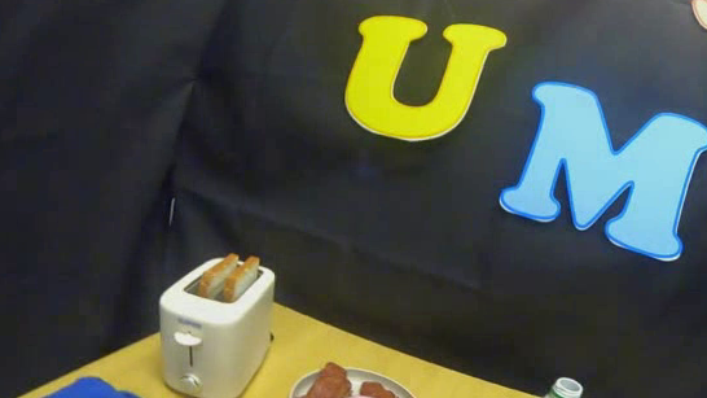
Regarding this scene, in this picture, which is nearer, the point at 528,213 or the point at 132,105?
the point at 528,213

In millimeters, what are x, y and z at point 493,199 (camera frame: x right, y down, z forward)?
(241, -4, 709)

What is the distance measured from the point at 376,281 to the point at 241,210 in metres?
0.37

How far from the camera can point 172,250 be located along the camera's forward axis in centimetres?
104.5

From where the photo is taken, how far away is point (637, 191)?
1.957ft

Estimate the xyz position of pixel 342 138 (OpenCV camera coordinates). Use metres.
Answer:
(-0.026, -0.139, 0.843)

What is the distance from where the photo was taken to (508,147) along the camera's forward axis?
0.70 meters

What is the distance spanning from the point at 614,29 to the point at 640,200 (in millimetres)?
374

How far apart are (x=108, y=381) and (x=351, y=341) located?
19.69 inches

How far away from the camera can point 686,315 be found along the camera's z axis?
21.35 inches

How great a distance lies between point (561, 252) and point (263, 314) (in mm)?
513

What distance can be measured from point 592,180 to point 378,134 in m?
0.40

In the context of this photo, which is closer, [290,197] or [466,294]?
[466,294]

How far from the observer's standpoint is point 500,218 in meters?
0.70

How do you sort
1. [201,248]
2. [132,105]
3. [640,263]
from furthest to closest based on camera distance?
[201,248] → [132,105] → [640,263]

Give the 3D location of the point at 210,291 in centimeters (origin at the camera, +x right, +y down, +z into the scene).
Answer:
(-21.0, 13.8, 57.4)

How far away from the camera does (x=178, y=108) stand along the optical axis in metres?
0.99

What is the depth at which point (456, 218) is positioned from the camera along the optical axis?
738 millimetres

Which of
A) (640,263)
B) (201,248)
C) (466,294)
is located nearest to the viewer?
(640,263)

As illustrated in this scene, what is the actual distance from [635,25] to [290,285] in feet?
3.01

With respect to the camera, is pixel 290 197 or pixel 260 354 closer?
pixel 260 354

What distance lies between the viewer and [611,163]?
0.62m

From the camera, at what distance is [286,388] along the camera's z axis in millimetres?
624
